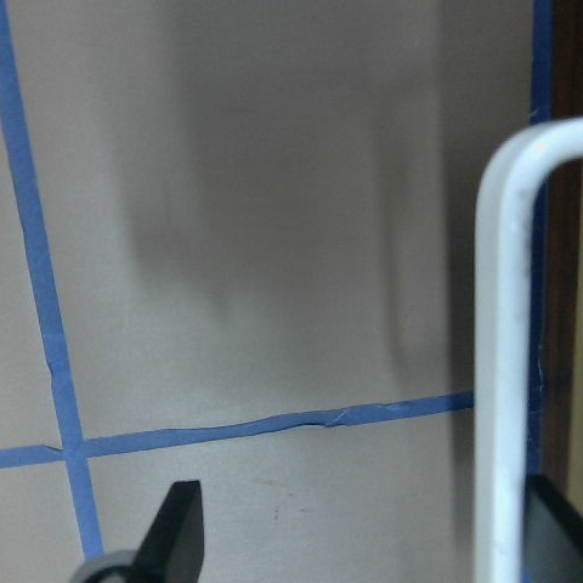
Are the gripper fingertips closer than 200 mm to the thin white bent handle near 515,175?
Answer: Yep.
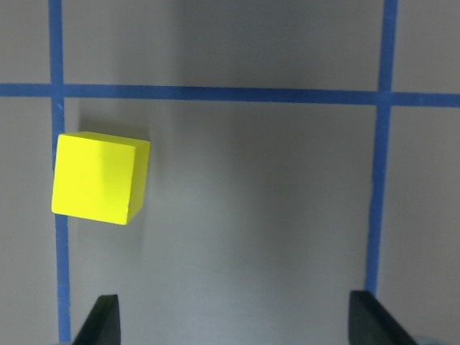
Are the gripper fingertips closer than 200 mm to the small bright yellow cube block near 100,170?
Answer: Yep.
